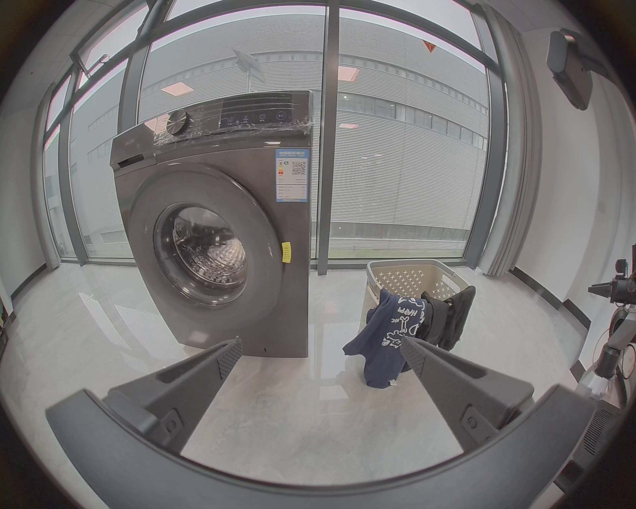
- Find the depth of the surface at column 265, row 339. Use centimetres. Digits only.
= 55.4
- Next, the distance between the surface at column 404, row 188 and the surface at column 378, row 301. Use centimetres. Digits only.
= 97.8
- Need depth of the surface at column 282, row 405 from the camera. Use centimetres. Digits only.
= 45.6
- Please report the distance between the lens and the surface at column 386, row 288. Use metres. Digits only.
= 0.719
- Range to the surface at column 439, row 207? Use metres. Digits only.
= 1.215
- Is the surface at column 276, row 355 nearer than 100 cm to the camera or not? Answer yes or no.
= Yes
